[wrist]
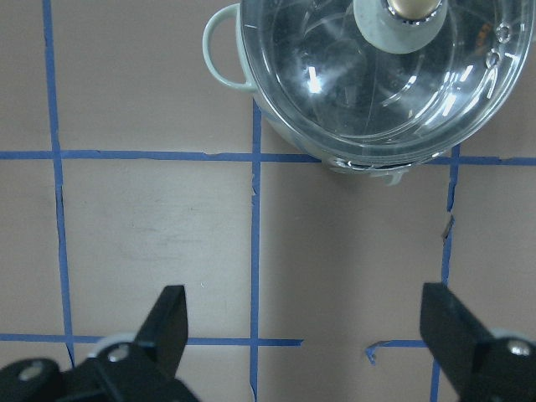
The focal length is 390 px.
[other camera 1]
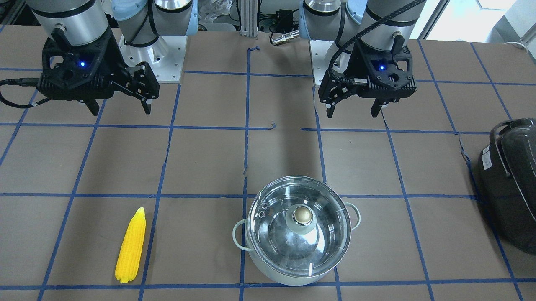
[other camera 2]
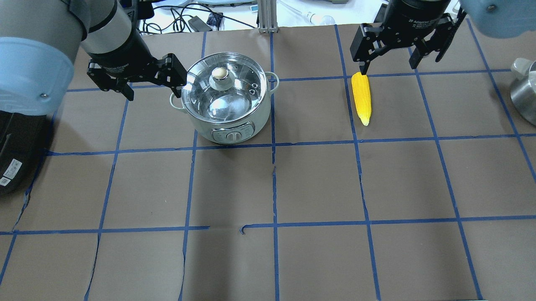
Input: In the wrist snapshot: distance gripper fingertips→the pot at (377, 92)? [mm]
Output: approx. 298 mm
